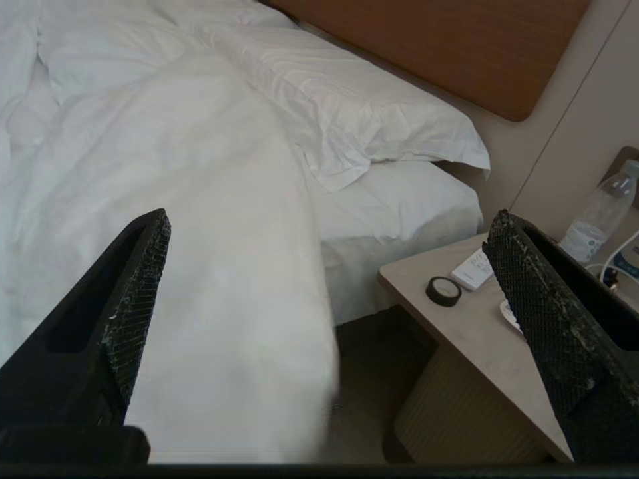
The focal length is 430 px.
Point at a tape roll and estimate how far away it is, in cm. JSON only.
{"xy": [443, 291], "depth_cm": 76.1}
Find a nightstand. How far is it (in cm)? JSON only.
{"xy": [494, 333], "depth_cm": 71.4}
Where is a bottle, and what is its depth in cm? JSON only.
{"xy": [604, 209], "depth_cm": 85.3}
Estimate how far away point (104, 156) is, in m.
0.535
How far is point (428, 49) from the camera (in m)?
1.094
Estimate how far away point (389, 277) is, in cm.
78.8
